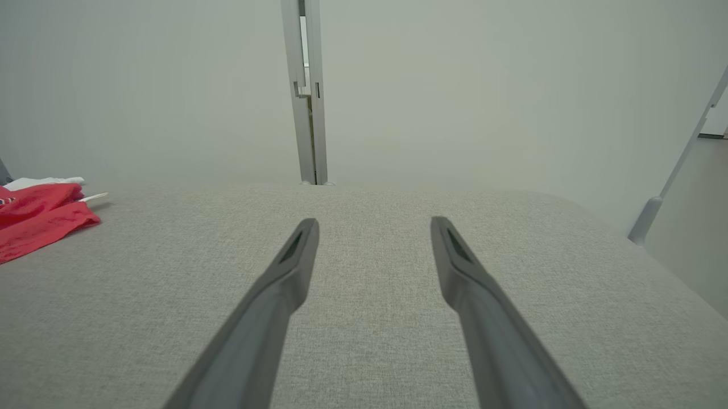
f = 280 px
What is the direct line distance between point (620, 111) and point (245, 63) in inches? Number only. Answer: 36.4
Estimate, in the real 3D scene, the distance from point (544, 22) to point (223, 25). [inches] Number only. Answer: 28.1
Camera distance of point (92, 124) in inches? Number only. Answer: 29.8
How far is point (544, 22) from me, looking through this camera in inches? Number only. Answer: 23.4
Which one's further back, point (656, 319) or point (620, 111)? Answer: point (620, 111)
